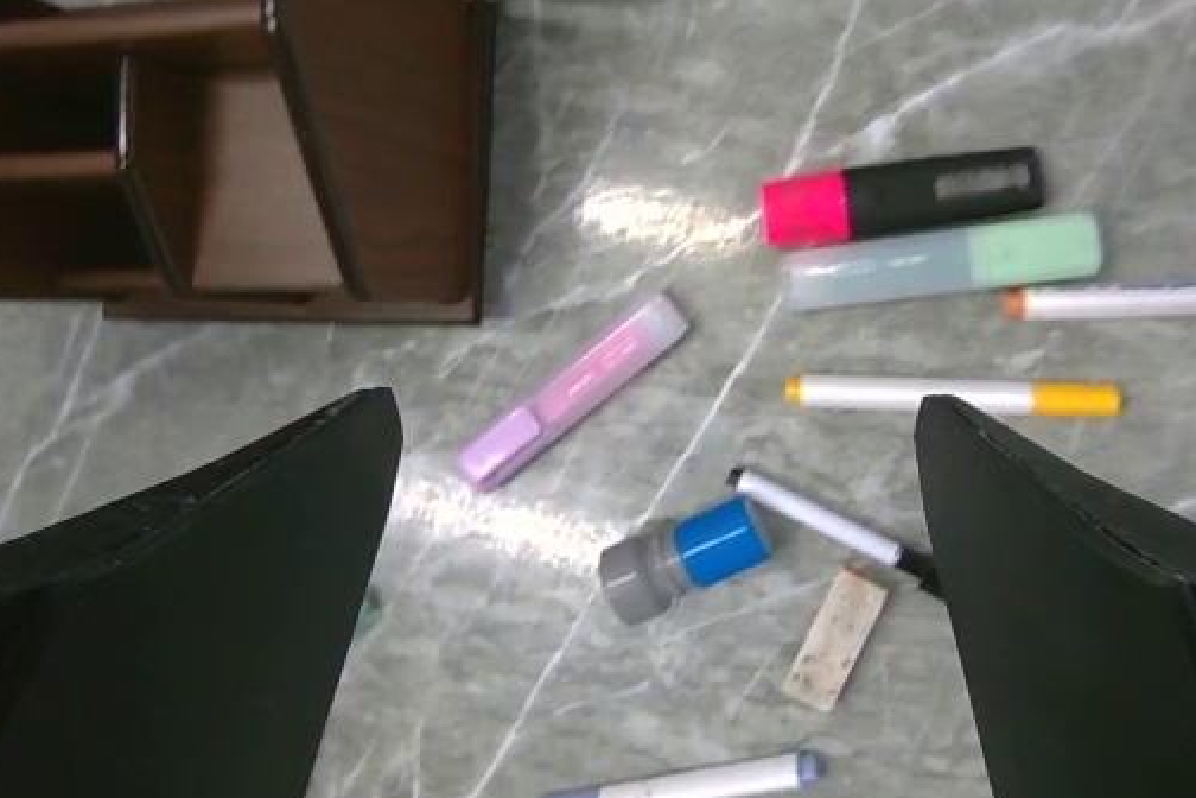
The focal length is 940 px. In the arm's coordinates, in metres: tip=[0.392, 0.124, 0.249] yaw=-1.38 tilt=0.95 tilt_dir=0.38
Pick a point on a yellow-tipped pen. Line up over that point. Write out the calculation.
Yellow-tipped pen: at (881, 395)
Where the gripper would land: (826, 372)
Offset right in the image ≈ 0.021 m
Offset up in the image ≈ -0.008 m
Image right, in the arm's axes = (cos(yaw), sin(yaw)) = (cos(-1.38), sin(-1.38)) = (0.190, -0.982)
Image up, in the arm's axes = (-sin(yaw), cos(yaw)) = (0.982, 0.190)
Move = offset right × image right + offset up × image up = 0.021 × (0.190, -0.982) + (-0.008) × (0.982, 0.190) = (-0.004, -0.022) m
Goal = tip + move = (0.392, 0.124) + (-0.004, -0.022) = (0.388, 0.102) m
Distance to move = √((-0.004)² + (-0.022)²) = 0.022 m
Lined up to begin with (within 0.02 m)? 0.022 ≥ 0.02, so no
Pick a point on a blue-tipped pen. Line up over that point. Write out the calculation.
Blue-tipped pen: at (672, 787)
Where the gripper would land: (826, 372)
Offset right in the image ≈ -0.064 m
Offset up in the image ≈ -0.170 m
Image right, in the arm's axes = (cos(yaw), sin(yaw)) = (cos(-1.38), sin(-1.38)) = (0.190, -0.982)
Image up, in the arm's axes = (-sin(yaw), cos(yaw)) = (0.982, 0.190)
Move = offset right × image right + offset up × image up = -0.064 × (0.190, -0.982) + (-0.170) × (0.982, 0.190) = (-0.179, 0.031) m
Goal = tip + move = (0.392, 0.124) + (-0.179, 0.031) = (0.213, 0.155) m
Distance to move = √((-0.179)² + 0.031²) = 0.182 m
Lined up to begin with (within 0.02 m)? 0.182 ≥ 0.02, so no
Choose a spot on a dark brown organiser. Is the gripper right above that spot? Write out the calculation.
Dark brown organiser: at (219, 115)
Where the gripper would land: (826, 372)
Offset right in the image ≈ -0.213 m
Offset up in the image ≈ 0.096 m
Image right, in the arm's axes = (cos(yaw), sin(yaw)) = (cos(-1.38), sin(-1.38)) = (0.190, -0.982)
Image up, in the arm's axes = (-sin(yaw), cos(yaw)) = (0.982, 0.190)
Move = offset right × image right + offset up × image up = -0.213 × (0.190, -0.982) + 0.096 × (0.982, 0.190) = (0.054, 0.227) m
Goal = tip + move = (0.392, 0.124) + (0.054, 0.227) = (0.446, 0.351) m
Distance to move = √(0.054² + 0.227²) = 0.233 m
Lined up (within 0.02 m)? 0.233 ≥ 0.02, so no
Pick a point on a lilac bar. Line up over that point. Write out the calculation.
Lilac bar: at (575, 390)
Where the gripper would land: (826, 372)
Offset right in the image ≈ -0.102 m
Offset up in the image ≈ -0.008 m
Image right, in the arm's axes = (cos(yaw), sin(yaw)) = (cos(-1.38), sin(-1.38)) = (0.190, -0.982)
Image up, in the arm's axes = (-sin(yaw), cos(yaw)) = (0.982, 0.190)
Move = offset right × image right + offset up × image up = -0.102 × (0.190, -0.982) + (-0.008) × (0.982, 0.190) = (-0.027, 0.099) m
Goal = tip + move = (0.392, 0.124) + (-0.027, 0.099) = (0.365, 0.223) m
Distance to move = √((-0.027)² + 0.099²) = 0.103 m
Lined up to begin with (within 0.02 m)? 0.103 ≥ 0.02, so no
